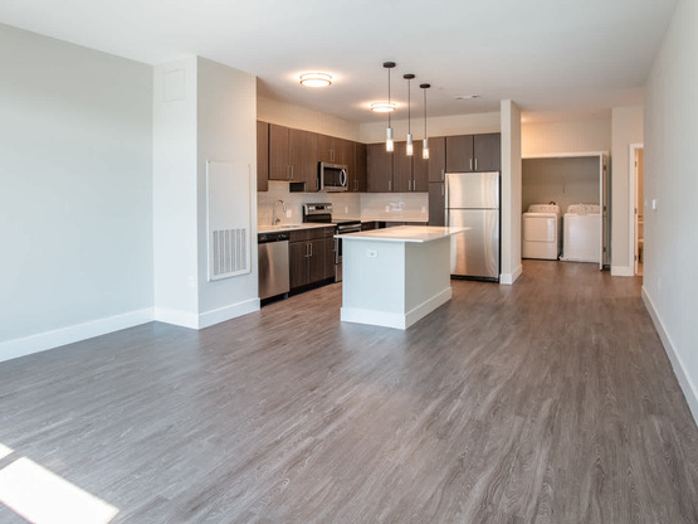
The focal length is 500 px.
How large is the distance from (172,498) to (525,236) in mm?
8809

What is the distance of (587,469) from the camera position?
2.17 m

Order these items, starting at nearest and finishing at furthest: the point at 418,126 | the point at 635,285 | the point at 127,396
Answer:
the point at 127,396 → the point at 635,285 → the point at 418,126

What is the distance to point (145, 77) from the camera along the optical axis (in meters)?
4.81

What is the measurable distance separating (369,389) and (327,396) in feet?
0.91

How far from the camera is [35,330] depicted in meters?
4.05

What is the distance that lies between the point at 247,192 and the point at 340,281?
2.50 meters

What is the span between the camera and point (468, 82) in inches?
226

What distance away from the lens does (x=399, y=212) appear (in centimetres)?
866

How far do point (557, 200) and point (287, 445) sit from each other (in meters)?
8.80

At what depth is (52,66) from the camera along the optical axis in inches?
160

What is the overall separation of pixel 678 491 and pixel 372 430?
1.35 m

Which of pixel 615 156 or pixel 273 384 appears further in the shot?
pixel 615 156

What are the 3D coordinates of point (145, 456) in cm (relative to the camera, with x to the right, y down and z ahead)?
(-95, 91, 234)

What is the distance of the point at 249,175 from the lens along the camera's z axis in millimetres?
5269

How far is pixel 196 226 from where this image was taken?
15.2 feet

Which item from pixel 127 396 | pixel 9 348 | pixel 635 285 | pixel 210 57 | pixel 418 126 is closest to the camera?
pixel 127 396

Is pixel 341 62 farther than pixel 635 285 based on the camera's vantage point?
No

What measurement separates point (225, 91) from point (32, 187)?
6.36 ft

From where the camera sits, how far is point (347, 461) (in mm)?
2274

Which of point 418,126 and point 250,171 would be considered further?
point 418,126

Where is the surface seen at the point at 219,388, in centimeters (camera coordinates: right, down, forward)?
(-83, 81, 319)

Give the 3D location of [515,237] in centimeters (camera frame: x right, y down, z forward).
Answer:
(248, -37, 737)
